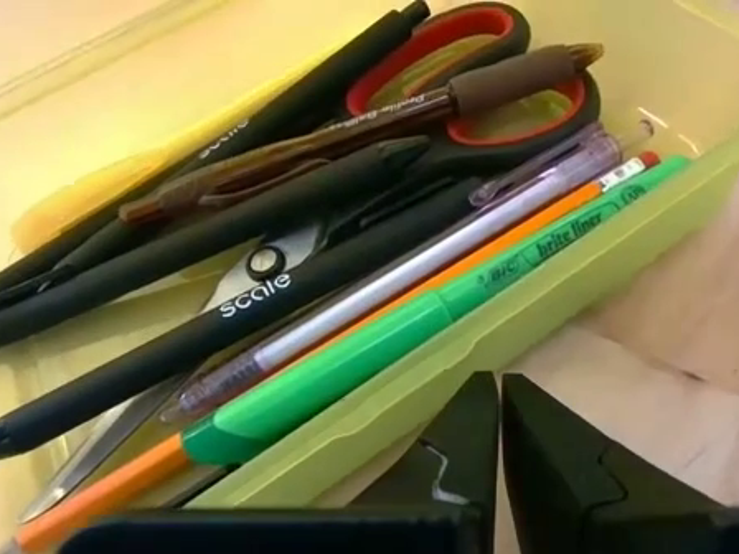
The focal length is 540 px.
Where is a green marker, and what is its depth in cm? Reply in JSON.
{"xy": [276, 406], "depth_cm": 11.3}
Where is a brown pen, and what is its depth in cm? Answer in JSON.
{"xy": [500, 83], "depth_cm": 14.1}
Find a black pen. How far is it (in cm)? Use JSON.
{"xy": [45, 417], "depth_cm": 12.3}
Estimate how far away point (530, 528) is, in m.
0.08
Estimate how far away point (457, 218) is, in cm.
13.4
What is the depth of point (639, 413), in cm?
12.2
